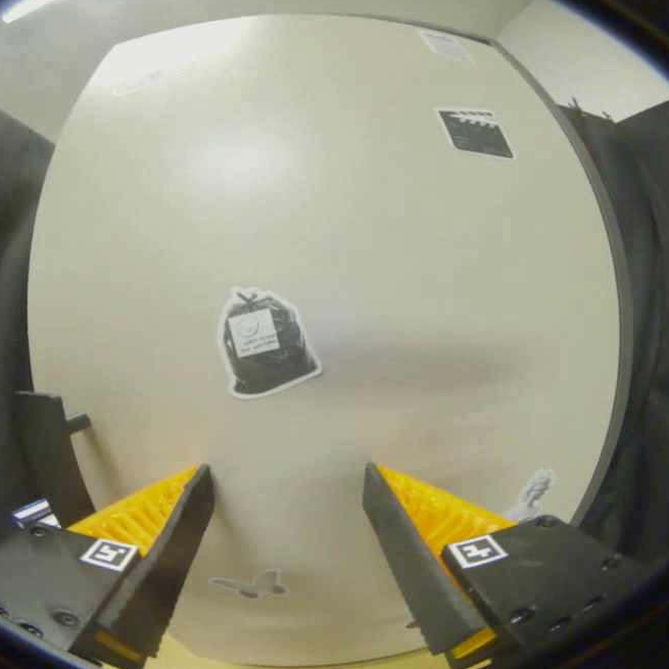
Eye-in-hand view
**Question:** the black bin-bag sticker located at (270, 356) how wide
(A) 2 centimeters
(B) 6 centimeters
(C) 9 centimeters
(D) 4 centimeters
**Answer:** D

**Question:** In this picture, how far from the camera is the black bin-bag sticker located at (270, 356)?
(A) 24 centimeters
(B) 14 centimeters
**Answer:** B

